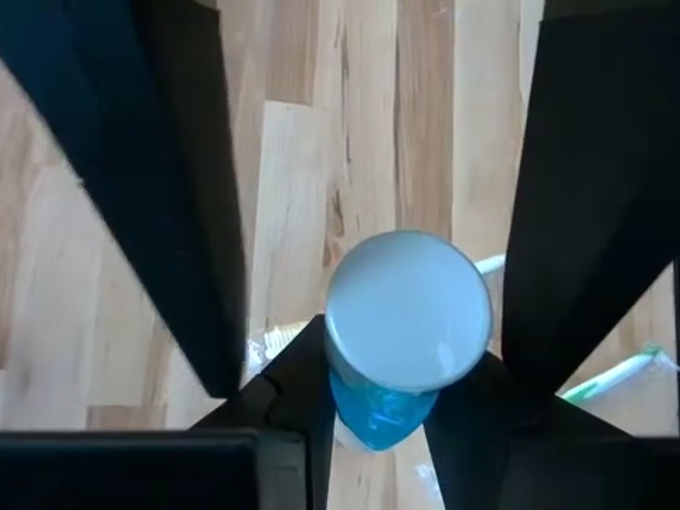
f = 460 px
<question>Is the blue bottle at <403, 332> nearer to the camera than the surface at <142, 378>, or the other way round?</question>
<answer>blue bottle at <403, 332></answer>
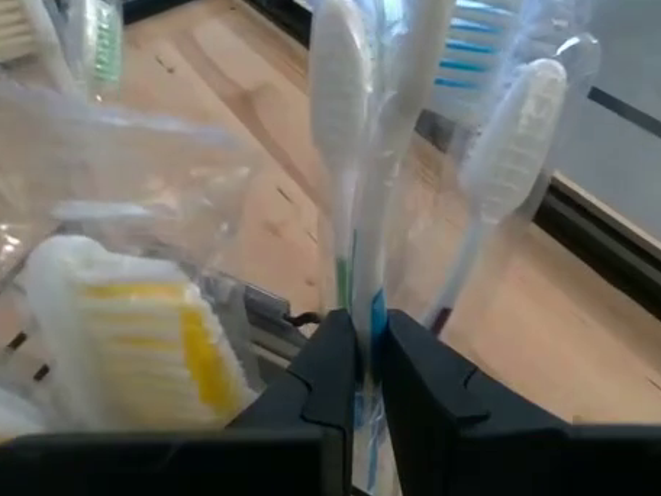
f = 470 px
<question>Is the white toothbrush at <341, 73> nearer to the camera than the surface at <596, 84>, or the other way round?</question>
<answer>white toothbrush at <341, 73></answer>
